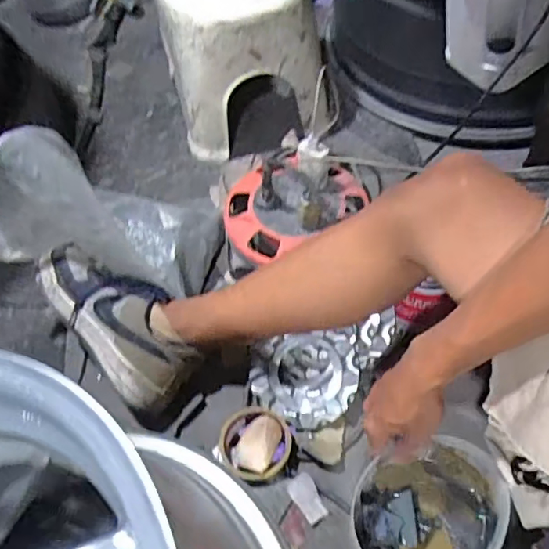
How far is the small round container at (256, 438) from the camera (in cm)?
67.6
